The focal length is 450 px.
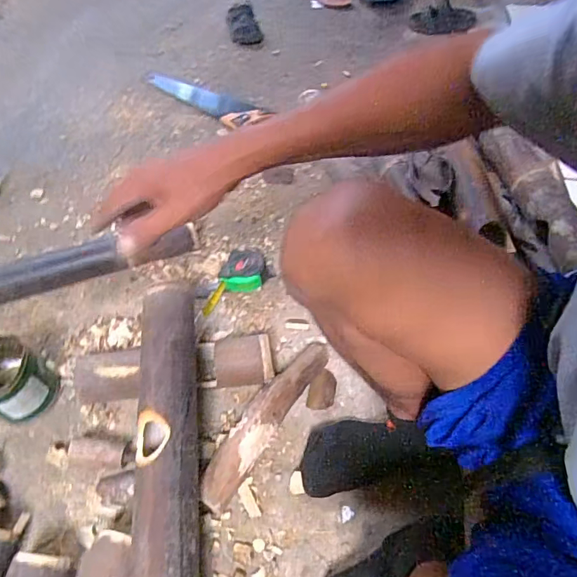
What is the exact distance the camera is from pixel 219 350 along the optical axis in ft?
2.37

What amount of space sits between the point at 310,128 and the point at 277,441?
2.559 feet

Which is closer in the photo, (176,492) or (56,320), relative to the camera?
(176,492)

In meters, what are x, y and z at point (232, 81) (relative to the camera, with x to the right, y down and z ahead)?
(-0.148, -0.545, 1.194)

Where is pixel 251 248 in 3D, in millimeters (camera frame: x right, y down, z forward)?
(-75, -80, 903)

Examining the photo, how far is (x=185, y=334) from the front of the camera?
63.9 cm

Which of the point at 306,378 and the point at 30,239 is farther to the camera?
the point at 30,239

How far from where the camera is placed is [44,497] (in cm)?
62.9

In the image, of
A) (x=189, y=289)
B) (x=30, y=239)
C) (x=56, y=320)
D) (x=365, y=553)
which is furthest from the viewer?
(x=30, y=239)

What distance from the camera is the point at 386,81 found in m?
1.26

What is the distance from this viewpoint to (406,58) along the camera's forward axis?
4.286 ft

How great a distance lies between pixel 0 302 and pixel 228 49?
0.89 metres

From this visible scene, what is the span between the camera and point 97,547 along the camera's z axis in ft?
1.77

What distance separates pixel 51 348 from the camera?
75.1 centimetres

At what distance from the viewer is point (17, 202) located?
960 millimetres

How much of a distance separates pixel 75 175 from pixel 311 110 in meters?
0.57

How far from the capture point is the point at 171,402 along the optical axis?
0.60 m

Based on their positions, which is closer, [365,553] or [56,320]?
[365,553]

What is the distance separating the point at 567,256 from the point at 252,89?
0.86 m

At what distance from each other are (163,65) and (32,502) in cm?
111.0

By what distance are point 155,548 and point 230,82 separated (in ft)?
3.56

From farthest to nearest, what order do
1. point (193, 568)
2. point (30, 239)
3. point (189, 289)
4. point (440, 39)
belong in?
point (440, 39)
point (30, 239)
point (189, 289)
point (193, 568)

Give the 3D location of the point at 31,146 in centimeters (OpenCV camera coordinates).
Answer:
(-60.4, -33.3, 105.1)
